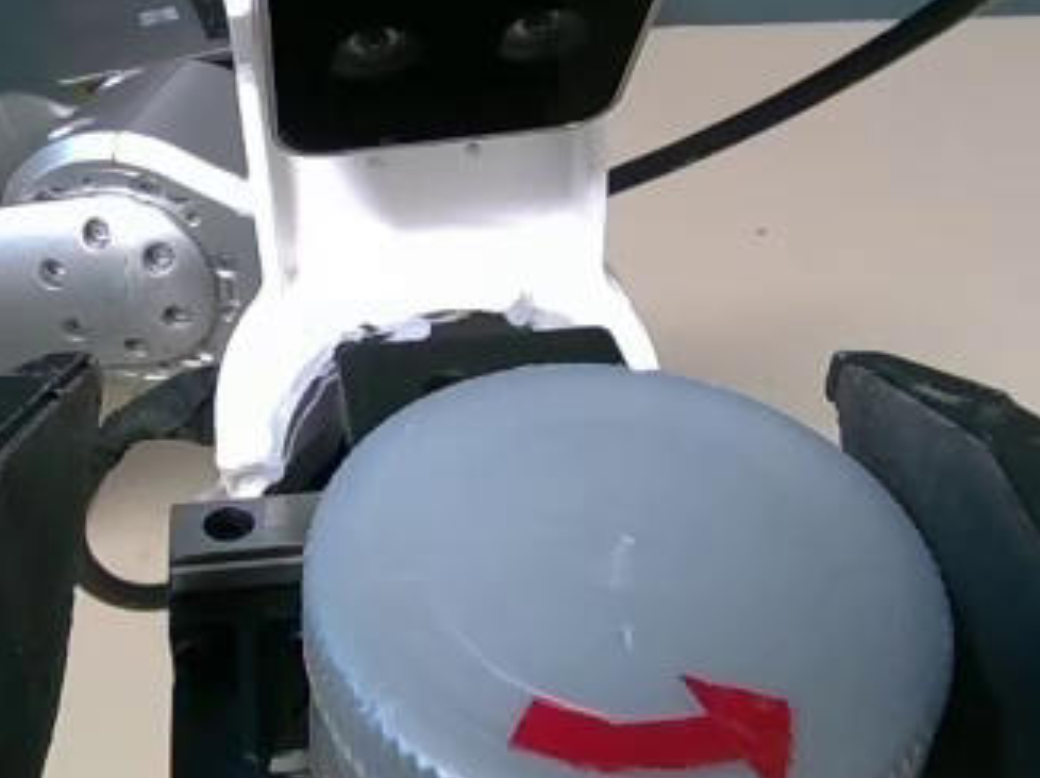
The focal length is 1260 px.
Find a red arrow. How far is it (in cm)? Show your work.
Location: (652, 738)
Endpoints: (530, 704), (791, 750)
Apparent span = sqrt((791 - 530)**2 + (750 - 704)**2) = 265 px
Physical span ~ 1.9 cm
Depth = focal length * physical span / apparent span = 1260 * 1.9 / 265 = 9.0 cm
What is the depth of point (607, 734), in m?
0.092
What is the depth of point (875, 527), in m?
0.105
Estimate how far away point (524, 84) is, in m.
0.167
